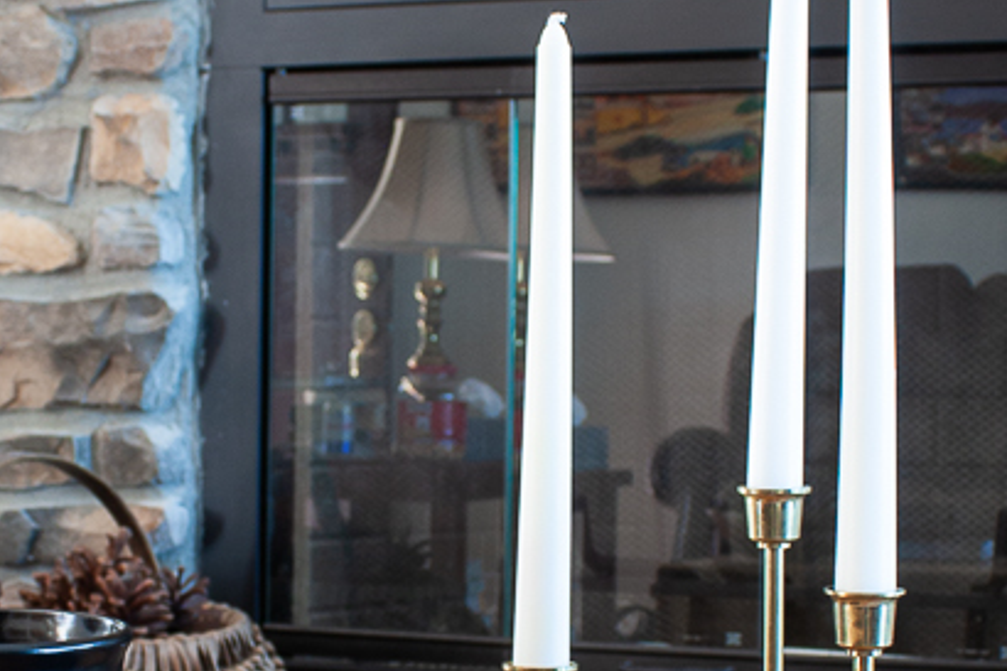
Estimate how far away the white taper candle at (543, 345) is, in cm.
86.8
